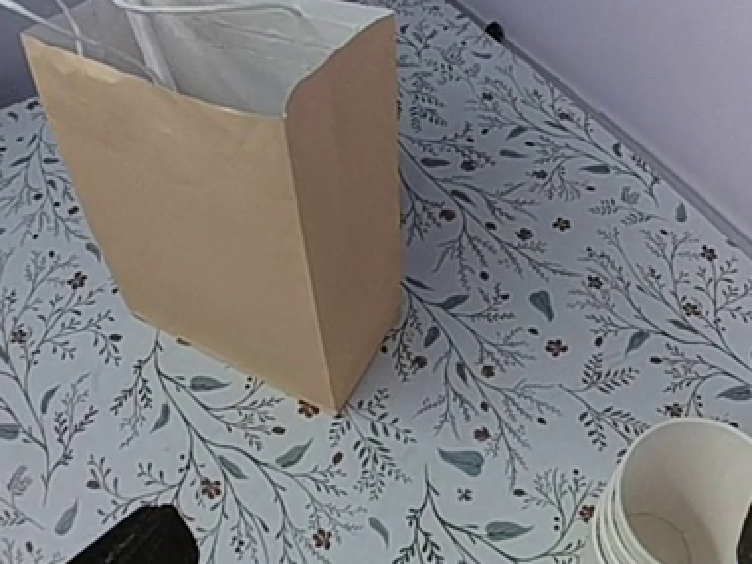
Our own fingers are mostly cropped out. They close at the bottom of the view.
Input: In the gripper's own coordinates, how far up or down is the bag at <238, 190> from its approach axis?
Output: down: 50 mm
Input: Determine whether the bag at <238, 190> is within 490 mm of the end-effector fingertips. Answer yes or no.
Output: yes
